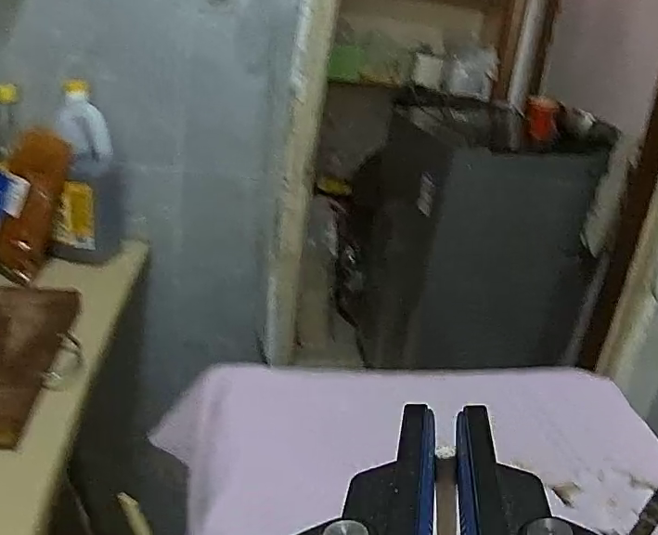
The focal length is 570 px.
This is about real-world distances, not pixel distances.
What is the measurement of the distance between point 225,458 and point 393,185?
1.22 metres

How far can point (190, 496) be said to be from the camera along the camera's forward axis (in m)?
0.51

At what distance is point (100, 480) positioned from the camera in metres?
1.07

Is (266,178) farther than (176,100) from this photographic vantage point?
Yes

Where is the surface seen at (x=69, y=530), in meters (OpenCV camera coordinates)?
(-0.559, 0.523, 1.005)

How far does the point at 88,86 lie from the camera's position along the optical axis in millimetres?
772

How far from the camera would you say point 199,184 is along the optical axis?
0.86 meters

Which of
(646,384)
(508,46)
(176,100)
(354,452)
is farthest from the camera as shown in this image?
(508,46)

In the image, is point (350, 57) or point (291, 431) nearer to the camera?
point (291, 431)

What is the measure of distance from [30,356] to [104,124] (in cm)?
35.3

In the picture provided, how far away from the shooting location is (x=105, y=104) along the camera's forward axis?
78.7 centimetres

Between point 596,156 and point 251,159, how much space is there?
35.83 inches

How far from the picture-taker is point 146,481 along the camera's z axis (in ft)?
3.55

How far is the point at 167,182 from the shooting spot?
850 mm

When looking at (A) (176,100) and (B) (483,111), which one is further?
(B) (483,111)

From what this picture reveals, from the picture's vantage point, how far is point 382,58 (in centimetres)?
202.7

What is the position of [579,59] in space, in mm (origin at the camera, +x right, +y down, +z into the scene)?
(772, -672, 1610)

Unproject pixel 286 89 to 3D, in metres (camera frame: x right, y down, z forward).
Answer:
(-0.069, -0.260, 0.817)

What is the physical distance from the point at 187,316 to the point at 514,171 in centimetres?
81.2

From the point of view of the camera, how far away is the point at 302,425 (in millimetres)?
541

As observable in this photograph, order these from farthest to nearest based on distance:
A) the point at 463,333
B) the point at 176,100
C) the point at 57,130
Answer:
the point at 463,333, the point at 176,100, the point at 57,130

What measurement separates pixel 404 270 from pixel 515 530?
4.819 ft

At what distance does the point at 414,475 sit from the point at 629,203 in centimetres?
116.5
